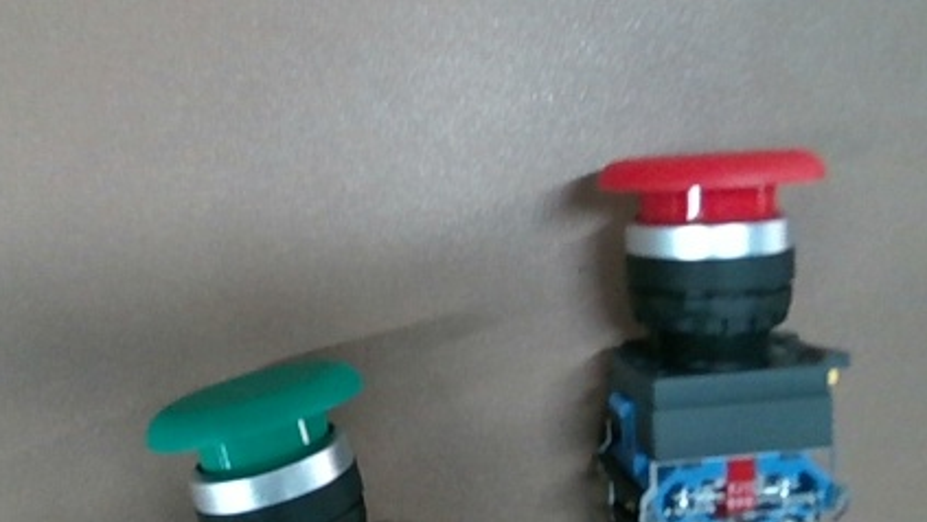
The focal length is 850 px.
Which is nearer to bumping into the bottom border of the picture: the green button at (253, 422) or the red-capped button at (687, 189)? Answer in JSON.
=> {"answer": "the green button"}
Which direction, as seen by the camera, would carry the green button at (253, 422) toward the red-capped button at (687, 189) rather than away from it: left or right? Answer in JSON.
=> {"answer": "right"}
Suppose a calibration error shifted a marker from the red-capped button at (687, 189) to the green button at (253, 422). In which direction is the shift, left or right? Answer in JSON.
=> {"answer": "left"}
